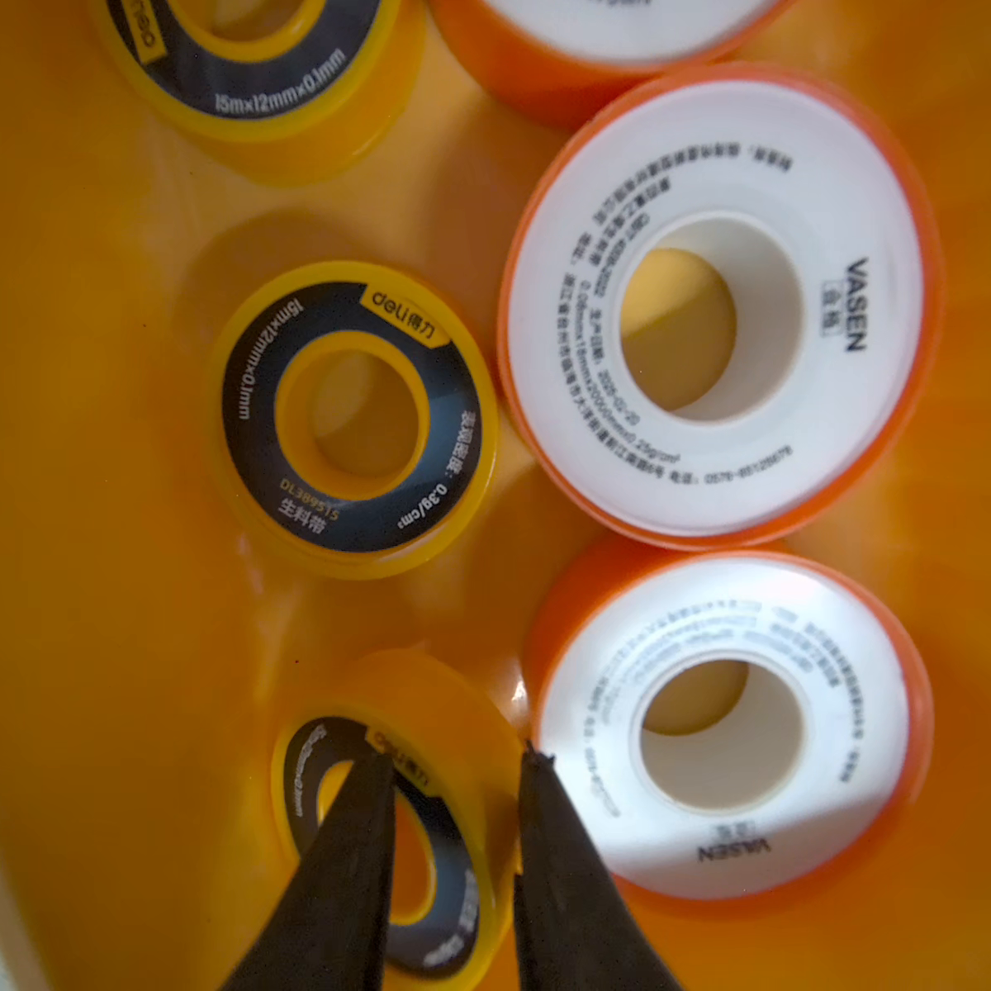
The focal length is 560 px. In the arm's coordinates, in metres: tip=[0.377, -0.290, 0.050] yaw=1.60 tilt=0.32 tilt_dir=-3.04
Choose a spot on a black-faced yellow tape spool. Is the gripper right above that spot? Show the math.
Black-faced yellow tape spool: pixel (286, 101)
Where the gripper would land: (443, 793)
Error right in the picture ≈ -0.026 m
Error up in the picture ≈ 0.108 m
Picture right, in the arm's axes = (cos(yaw), sin(yaw)) = (cos(1.60), sin(1.60)) = (-0.029, 1.000)
Picture up, in the arm's axes = (-sin(yaw), cos(yaw)) = (-1.000, -0.029)
Move = error right × picture right + error up × picture up = -0.026 × (-0.029, 1.000) + 0.108 × (-1.000, -0.029) = (-0.107, -0.029) m
Target = tip + move = (0.377, -0.290) + (-0.107, -0.029) = (0.270, -0.319) m
Distance to move = √((-0.107)² + (-0.029)²) = 0.111 m
Lined up (within 0.02 m)? 0.111 ≥ 0.02, so no
